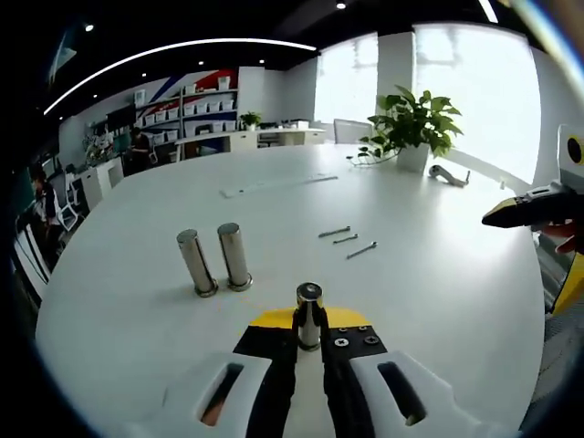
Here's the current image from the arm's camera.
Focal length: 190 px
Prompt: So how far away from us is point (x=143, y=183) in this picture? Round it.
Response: The distance between the camera and point (x=143, y=183) comes out to 0.5 m.

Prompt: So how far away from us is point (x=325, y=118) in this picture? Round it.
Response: The distance between the camera and point (x=325, y=118) comes out to 3.7 m.

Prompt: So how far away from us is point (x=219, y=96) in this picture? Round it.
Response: The distance between the camera and point (x=219, y=96) comes out to 3.8 m.

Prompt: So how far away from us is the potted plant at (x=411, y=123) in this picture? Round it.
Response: The distance between the camera and the potted plant at (x=411, y=123) comes out to 0.6 m.

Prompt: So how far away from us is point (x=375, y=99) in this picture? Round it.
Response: The distance between the camera and point (x=375, y=99) comes out to 2.5 m.

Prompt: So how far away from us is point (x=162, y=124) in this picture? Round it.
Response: The distance between the camera and point (x=162, y=124) comes out to 3.4 m.

